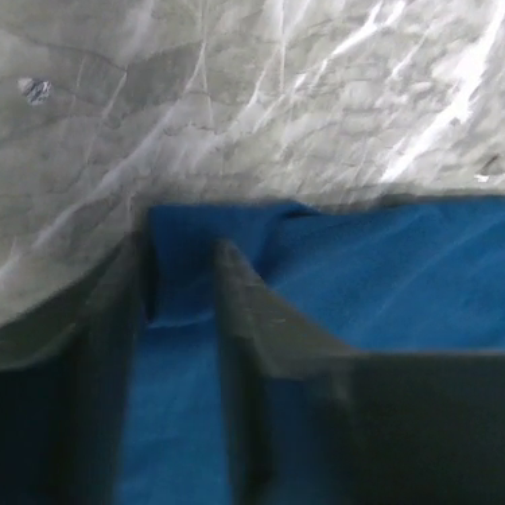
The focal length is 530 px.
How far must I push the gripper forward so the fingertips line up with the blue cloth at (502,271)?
41 millimeters
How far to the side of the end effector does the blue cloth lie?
Right by 143 millimeters
